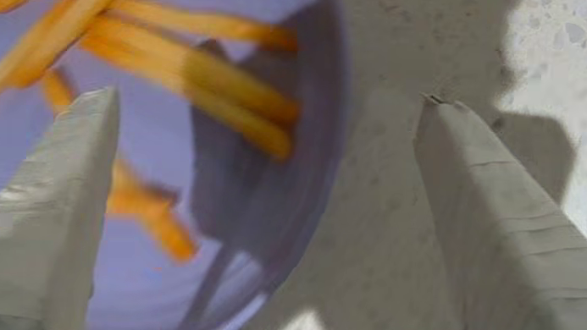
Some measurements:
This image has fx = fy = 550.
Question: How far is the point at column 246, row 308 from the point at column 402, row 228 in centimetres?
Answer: 5.7

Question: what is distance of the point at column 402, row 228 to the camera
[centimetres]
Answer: 18.4

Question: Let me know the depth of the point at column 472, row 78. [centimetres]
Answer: 17.8

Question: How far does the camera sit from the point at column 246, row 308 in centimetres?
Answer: 17.8

